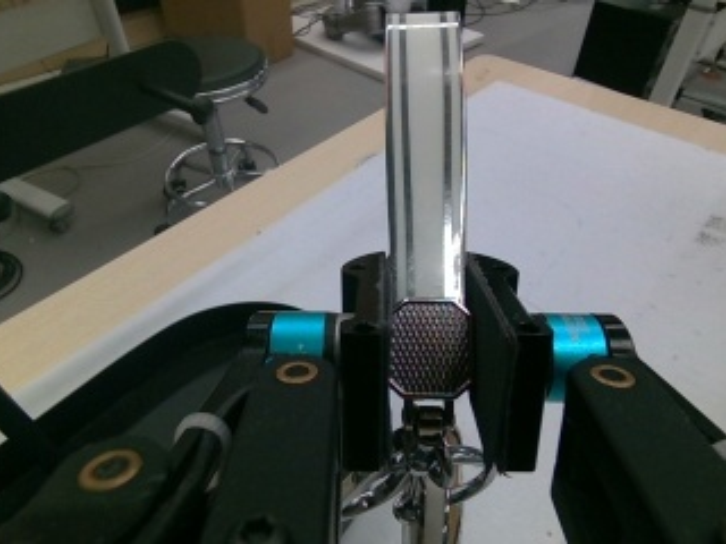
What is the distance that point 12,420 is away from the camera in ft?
0.740

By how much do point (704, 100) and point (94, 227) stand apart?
2351mm

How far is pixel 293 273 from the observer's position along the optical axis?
1.232 ft

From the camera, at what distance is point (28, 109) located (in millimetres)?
158

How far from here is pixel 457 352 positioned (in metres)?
0.095

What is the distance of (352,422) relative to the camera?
3.13 inches

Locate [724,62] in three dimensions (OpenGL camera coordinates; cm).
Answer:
(165.2, 95.9, -218.3)

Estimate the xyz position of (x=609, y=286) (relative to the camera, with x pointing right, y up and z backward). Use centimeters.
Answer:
(18.6, -1.1, -36.6)

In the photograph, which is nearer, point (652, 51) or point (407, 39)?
point (407, 39)

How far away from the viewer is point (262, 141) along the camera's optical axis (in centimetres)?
175.7

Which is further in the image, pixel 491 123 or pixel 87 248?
pixel 87 248

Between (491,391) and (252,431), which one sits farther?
(491,391)

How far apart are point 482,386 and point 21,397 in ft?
1.045

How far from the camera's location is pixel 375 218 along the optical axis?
42.1 cm

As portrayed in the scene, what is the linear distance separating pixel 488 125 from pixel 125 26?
6.790 ft

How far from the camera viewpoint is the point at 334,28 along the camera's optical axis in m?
2.364

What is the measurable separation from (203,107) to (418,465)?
132mm

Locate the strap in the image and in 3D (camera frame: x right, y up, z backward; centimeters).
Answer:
(423, 171), at (1.2, 2.0, -9.6)
